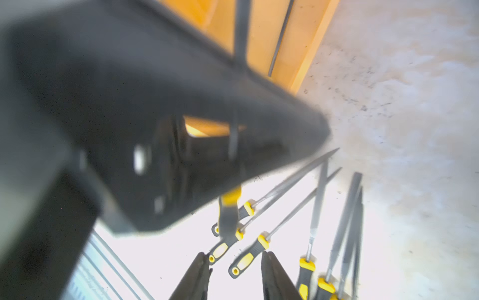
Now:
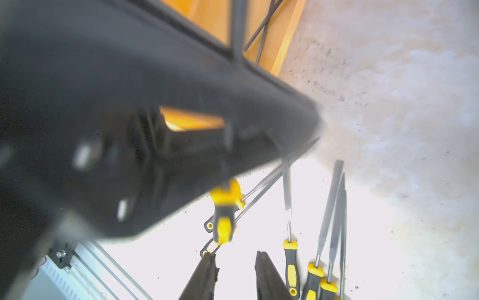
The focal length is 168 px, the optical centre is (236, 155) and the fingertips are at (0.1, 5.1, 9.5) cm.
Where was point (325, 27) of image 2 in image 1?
[351, 32]
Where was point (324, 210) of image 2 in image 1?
[339, 223]
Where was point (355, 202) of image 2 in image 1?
[373, 218]
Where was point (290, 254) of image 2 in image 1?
[306, 273]
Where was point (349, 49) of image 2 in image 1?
[375, 57]
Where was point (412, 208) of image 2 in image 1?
[434, 229]
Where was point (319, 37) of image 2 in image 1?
[344, 42]
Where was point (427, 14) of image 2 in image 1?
[463, 24]
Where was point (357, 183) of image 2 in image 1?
[376, 198]
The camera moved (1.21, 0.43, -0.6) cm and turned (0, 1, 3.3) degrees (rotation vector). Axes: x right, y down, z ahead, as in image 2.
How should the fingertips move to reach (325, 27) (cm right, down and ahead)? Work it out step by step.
In image 1: (351, 32)
Lens distortion: small
Without the rotation = (351, 32) rotated by (0, -1, -3.3) degrees = (340, 27)
Shift in x = 340 - 325 = 15 px
Pixels from centre = 340 - 236 = 104 px
Depth = (focal length * move right - pixels from centre * move ahead) / shift = (168 * 1.21 - 104 * (-0.6)) / 15 = (203.28 - (-62.4)) / 15 = 265.68 / 15 = 17.7 cm
Right of the camera ≈ 9.4 cm
Down from the camera ≈ -12.7 cm
Offset = (right, down, depth) - fingertips = (9.4, -12.7, 17.7) - (0.1, 5.1, 9.5) = (9.3, -17.8, 8.2) cm
Between the fingers? no
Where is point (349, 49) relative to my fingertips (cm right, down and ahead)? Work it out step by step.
In image 1: (375, 57)
Lens distortion: small
Without the rotation = (375, 57) rotated by (0, -1, -3.3) degrees = (364, 51)
Shift in x = 364 - 349 = 15 px
Pixels from centre = 364 - 236 = 128 px
Depth = (focal length * move right - pixels from centre * move ahead) / shift = (168 * 1.21 - 128 * (-0.6)) / 15 = (203.28 - (-76.8)) / 15 = 280.08 / 15 = 18.7 cm
Right of the camera ≈ 12.6 cm
Down from the camera ≈ -11.0 cm
Offset = (right, down, depth) - fingertips = (12.6, -11.0, 18.7) - (0.1, 5.1, 9.5) = (12.5, -16.1, 9.2) cm
Between the fingers? no
